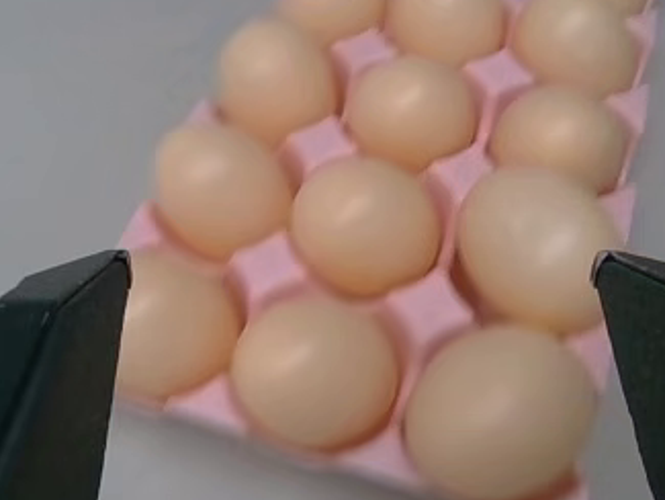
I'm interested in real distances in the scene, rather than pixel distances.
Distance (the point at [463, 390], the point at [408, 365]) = 0.8 in
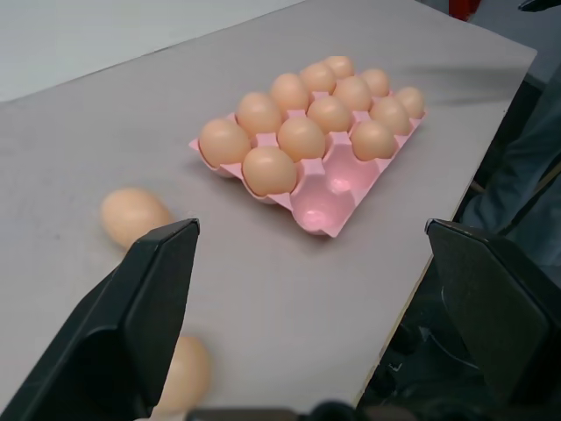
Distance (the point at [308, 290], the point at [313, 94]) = 7.8 in
